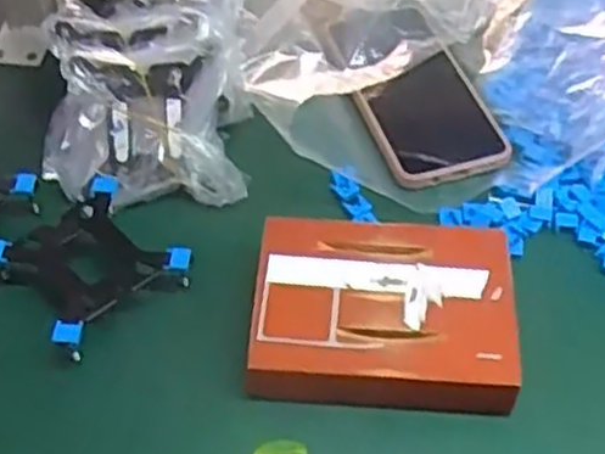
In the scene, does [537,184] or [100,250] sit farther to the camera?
[537,184]

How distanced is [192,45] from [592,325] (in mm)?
289

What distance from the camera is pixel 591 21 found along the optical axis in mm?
604

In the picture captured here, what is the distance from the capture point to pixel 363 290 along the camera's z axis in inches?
18.43

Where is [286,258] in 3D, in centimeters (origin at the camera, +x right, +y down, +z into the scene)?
(-0.9, 1.7, 47.8)

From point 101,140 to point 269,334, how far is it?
0.573ft

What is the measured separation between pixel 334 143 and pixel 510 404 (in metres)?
0.194

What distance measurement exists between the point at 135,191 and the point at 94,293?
0.086 meters

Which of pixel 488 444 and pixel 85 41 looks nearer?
pixel 488 444

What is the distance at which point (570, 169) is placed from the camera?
21.88 inches

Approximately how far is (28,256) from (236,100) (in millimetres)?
170

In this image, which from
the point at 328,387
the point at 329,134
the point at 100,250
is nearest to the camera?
the point at 328,387

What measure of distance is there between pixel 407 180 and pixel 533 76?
0.417 ft

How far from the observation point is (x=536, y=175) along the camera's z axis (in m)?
0.553

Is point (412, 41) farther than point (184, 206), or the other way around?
point (412, 41)

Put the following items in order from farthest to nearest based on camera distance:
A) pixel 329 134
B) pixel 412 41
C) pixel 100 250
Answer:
pixel 412 41 > pixel 329 134 > pixel 100 250

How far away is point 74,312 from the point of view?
469 millimetres

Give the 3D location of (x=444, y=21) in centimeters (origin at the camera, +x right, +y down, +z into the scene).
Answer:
(10.5, -15.1, 64.1)

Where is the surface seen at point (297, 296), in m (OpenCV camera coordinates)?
(-0.003, 0.037, 0.467)

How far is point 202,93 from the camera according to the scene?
1.760 ft

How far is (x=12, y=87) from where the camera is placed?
66.2cm

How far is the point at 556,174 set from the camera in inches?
21.67

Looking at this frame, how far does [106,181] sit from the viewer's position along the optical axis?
0.529m
